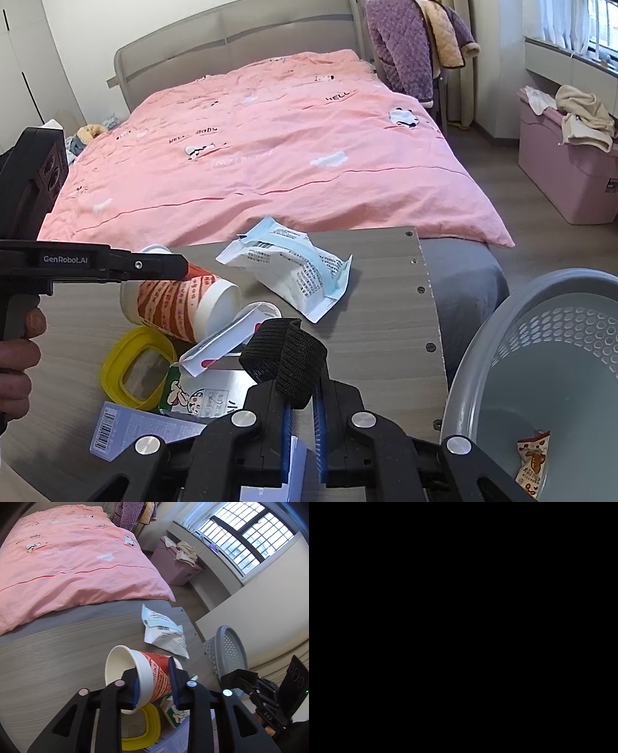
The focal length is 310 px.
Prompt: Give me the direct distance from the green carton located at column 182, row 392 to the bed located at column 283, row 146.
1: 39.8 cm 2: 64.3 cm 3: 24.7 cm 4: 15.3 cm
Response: 2

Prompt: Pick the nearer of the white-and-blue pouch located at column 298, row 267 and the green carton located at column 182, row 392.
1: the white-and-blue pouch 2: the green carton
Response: 2

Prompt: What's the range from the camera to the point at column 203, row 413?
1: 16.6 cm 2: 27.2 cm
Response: 1

